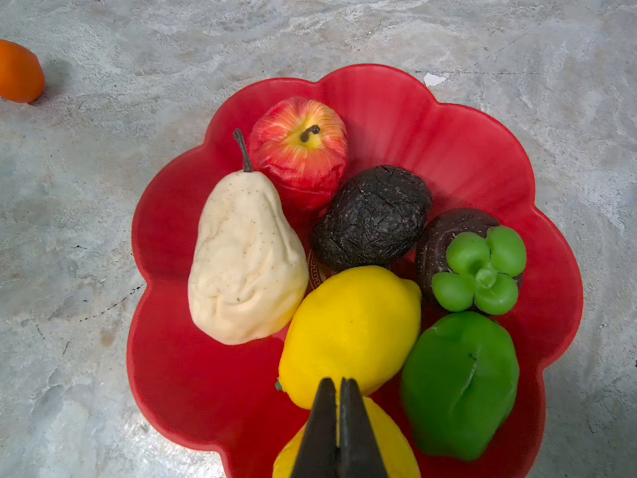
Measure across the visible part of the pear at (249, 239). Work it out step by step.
True size ≈ 5.4 cm
Opposite edges: (198, 230), (303, 250)
Apparent size = √((303 - 198)² + (250 - 230)²) = 107 px
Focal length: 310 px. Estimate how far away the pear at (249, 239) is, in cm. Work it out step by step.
Distance = focal length · true size / apparent size = 310 · 5.4 / 107 = 15.6 cm
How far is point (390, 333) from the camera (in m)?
0.149
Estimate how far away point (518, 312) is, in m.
0.183
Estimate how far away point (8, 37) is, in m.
0.300
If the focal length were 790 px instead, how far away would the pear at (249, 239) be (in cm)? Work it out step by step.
Distance = focal length · true size / apparent size = 790 · 5.4 / 107 = 39.9 cm
